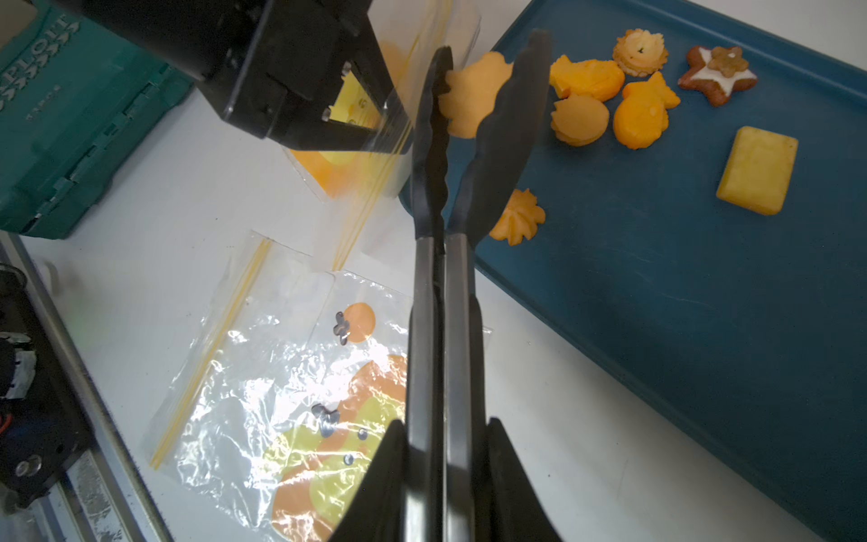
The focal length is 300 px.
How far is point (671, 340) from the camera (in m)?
0.199
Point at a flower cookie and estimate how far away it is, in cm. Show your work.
Pixel: (718, 76)
Opposite edges: (697, 46), (729, 99)
Apparent size = sqrt((729 - 697)**2 + (99 - 46)**2) = 62 px
Physical size ~ 4.7 cm
Depth = focal length * physical size / apparent size = 300 * 4.7 / 62 = 22.7 cm
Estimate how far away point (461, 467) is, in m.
0.074
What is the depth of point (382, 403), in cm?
21.7
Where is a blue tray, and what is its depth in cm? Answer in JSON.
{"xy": [711, 300], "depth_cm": 20.2}
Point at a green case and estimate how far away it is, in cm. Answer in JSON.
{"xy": [88, 91], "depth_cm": 27.2}
